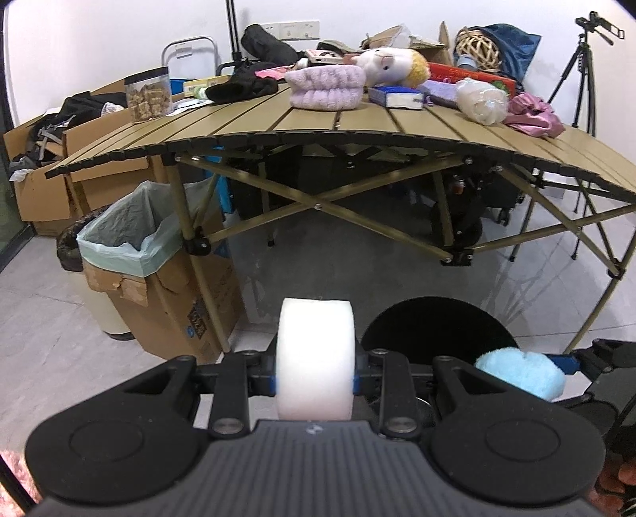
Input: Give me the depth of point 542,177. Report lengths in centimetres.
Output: 64.7 centimetres.
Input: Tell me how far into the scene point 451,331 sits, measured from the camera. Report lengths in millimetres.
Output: 400 millimetres.
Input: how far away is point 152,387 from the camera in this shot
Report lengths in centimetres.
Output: 7.7 centimetres.
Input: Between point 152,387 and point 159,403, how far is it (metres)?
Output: 0.017 metres.
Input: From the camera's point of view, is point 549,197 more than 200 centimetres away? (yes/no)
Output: No.
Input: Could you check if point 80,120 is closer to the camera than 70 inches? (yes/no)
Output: Yes.
